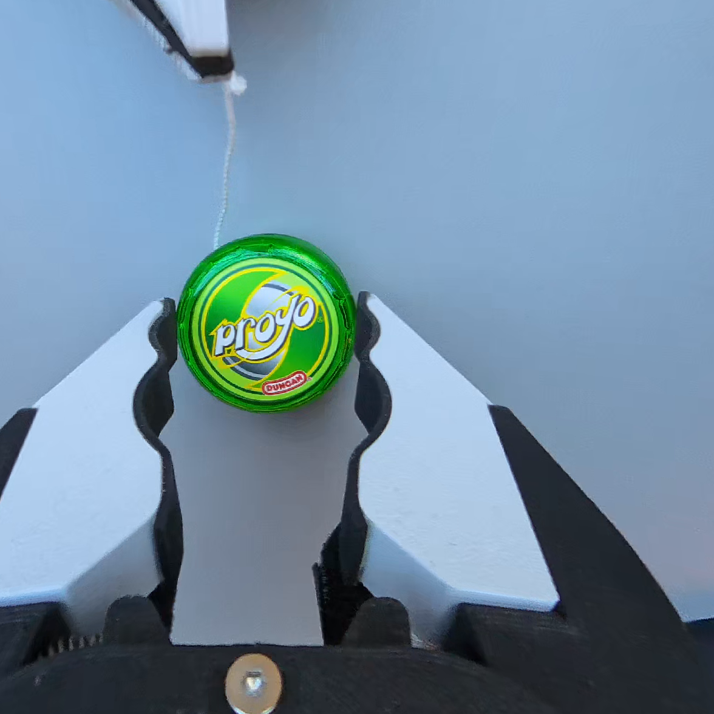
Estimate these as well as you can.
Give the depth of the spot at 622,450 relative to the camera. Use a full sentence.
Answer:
The spot at 622,450 lies at roughly 7.9 inches from the camera.
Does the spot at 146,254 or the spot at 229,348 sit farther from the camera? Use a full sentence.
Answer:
Comparing how far the spot at 146,254 and the spot at 229,348 are from the camera, the farther is the spot at 146,254.
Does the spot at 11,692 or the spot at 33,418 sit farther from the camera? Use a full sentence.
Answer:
When the spot at 11,692 and the spot at 33,418 are compared by camera distance, the farther is the spot at 33,418.
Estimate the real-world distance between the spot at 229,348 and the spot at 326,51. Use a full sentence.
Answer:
As the crow flies, the spot at 229,348 to the spot at 326,51 is 3.9 inches.
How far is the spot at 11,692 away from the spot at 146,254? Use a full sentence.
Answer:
The distance separating the spot at 11,692 and the spot at 146,254 is roughly 5.6 inches.
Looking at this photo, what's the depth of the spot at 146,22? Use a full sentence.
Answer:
From the lens, the spot at 146,22 is about 2.7 inches away.
